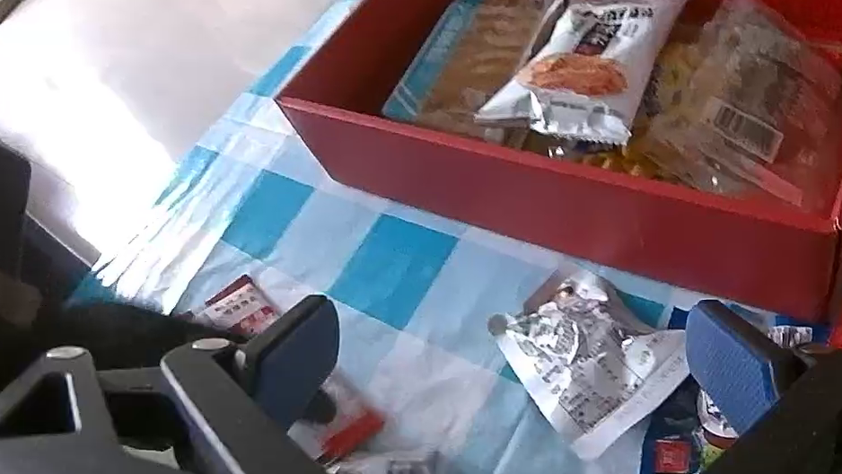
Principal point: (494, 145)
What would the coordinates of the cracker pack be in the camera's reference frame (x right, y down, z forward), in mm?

-18, -52, 367

